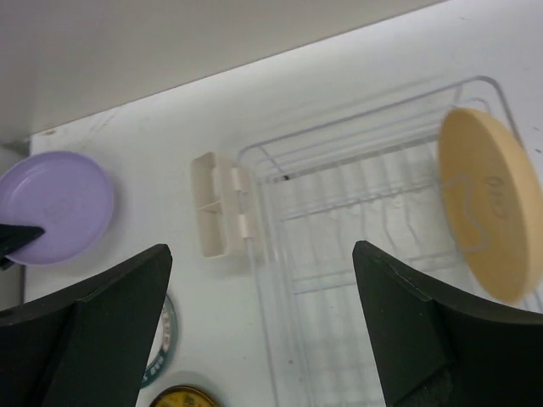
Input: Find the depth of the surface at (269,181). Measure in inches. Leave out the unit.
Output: 20.9
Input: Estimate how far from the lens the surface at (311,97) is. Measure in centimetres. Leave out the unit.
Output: 53.4
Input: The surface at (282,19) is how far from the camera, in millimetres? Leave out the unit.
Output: 497
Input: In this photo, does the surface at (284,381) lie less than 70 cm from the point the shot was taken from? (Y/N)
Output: Y
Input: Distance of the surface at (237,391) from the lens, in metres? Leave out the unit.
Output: 0.489
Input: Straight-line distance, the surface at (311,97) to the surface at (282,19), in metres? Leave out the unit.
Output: 0.120
